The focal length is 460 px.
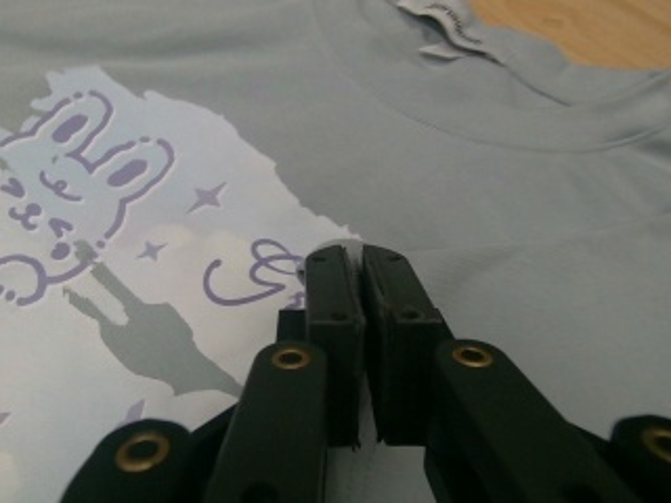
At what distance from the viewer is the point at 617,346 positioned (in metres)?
0.118

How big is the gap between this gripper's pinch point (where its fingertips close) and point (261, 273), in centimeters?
3.8

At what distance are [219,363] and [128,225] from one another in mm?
54

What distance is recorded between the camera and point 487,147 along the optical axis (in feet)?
0.544

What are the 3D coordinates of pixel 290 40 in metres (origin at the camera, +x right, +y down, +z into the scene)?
(-0.018, -0.085, 0.182)

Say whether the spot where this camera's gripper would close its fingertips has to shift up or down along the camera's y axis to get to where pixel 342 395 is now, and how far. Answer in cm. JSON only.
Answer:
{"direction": "down", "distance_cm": 1.7}

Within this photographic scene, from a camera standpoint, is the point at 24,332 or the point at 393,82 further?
the point at 393,82

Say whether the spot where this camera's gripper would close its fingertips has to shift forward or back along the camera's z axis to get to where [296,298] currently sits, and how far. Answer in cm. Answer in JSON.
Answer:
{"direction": "forward", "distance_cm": 2.7}

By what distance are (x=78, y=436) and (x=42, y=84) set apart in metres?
0.127

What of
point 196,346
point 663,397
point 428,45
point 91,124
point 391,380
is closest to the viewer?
point 391,380

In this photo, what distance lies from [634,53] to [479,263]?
150mm

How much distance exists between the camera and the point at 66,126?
0.155 metres

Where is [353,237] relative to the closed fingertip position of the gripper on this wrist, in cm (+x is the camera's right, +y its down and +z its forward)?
(0.3, -1.1, 3.3)

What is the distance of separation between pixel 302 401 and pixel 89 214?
11.5 centimetres

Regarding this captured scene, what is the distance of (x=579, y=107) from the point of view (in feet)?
0.603

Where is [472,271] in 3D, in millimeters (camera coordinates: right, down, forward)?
(39, 6, 131)

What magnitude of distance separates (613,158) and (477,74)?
5.9 cm

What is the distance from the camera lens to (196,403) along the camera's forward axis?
12.2 centimetres

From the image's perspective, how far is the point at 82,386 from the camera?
0.121m

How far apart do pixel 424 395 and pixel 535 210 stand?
0.104 m

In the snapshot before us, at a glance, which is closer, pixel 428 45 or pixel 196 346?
pixel 196 346

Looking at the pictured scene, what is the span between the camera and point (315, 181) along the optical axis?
156mm

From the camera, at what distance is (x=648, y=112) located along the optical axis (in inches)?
7.09

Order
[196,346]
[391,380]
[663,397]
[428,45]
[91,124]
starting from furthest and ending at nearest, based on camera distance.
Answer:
[428,45], [91,124], [196,346], [663,397], [391,380]

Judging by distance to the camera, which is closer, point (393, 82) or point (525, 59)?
point (393, 82)

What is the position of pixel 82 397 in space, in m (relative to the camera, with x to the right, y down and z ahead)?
(-0.069, 0.040, 0.119)

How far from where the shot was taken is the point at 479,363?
69mm
